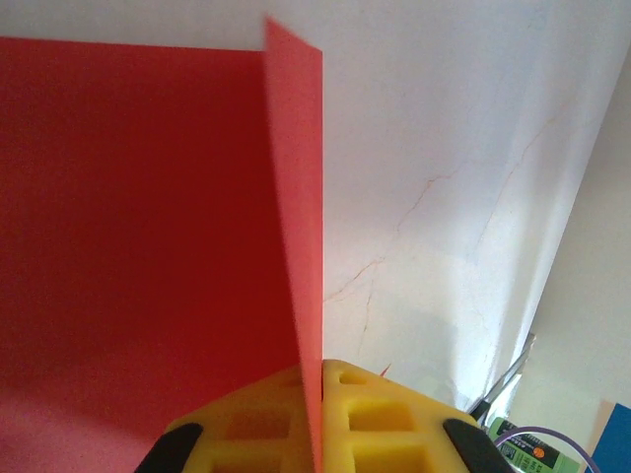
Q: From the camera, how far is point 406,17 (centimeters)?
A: It's about 13.7 cm away.
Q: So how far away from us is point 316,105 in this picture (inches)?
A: 4.7 in, roughly.
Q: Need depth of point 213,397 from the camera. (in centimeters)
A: It's roughly 12.0 cm from the lens.
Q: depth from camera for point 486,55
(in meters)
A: Approximately 0.191 m.
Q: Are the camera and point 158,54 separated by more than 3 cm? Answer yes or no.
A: yes
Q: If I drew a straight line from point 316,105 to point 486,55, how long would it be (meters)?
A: roughly 0.122 m
